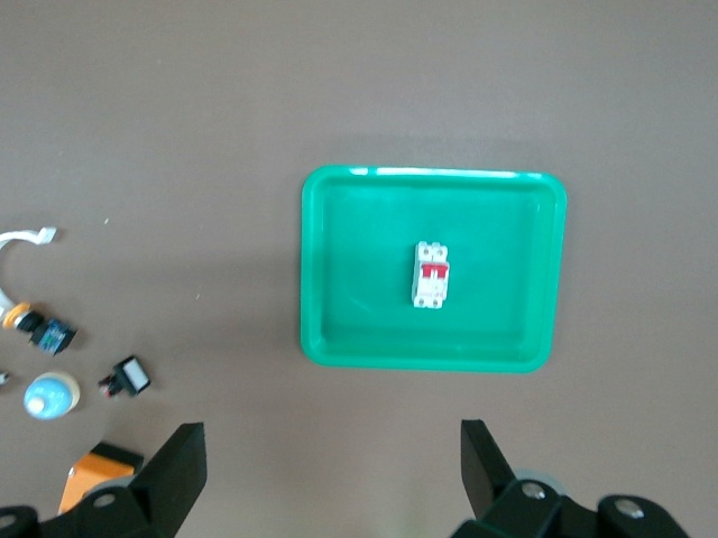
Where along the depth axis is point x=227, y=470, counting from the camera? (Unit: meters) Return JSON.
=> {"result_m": 0.643}
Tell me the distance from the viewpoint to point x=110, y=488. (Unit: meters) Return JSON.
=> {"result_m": 0.110}
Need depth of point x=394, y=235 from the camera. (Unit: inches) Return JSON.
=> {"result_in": 22.8}
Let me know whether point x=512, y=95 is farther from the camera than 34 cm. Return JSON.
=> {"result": true}
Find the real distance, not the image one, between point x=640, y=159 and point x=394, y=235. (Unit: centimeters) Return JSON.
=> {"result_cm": 33.0}
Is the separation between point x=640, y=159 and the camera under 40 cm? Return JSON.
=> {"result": false}
